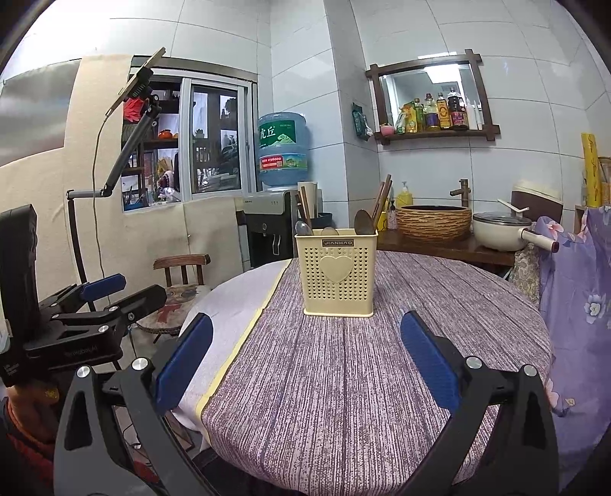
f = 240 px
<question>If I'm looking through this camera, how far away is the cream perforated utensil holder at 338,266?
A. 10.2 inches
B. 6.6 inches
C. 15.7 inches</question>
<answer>C</answer>
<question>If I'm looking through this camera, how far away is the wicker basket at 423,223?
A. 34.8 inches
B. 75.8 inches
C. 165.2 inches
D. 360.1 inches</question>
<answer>A</answer>
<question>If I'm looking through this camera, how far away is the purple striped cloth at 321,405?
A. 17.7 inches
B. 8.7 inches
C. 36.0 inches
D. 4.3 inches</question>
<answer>B</answer>
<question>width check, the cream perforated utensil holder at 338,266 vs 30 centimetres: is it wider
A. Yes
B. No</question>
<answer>B</answer>
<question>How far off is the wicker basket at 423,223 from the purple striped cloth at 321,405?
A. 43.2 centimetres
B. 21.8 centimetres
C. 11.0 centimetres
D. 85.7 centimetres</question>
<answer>D</answer>
